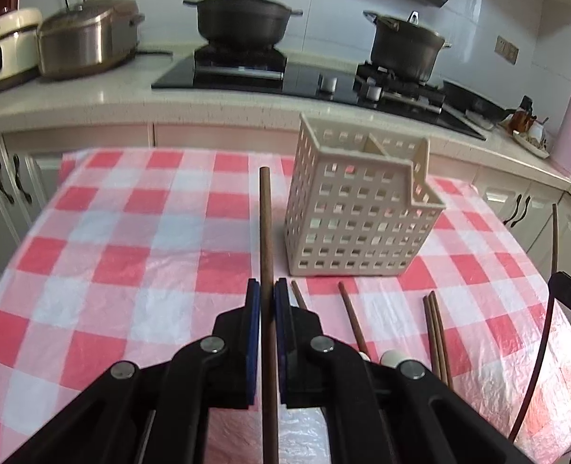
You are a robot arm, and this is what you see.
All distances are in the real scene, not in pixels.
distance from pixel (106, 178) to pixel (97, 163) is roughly 0.06 metres
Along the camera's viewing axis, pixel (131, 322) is 0.23 metres out.
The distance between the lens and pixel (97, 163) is 0.41 metres.
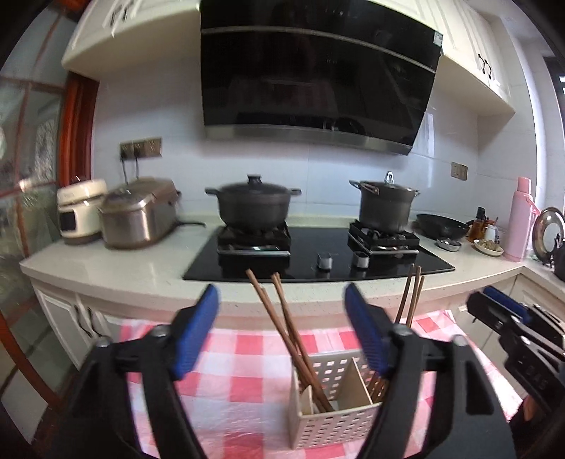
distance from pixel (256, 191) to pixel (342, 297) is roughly 0.36 metres
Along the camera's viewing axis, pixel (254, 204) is 0.59 metres out.
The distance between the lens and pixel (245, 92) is 0.65 metres.
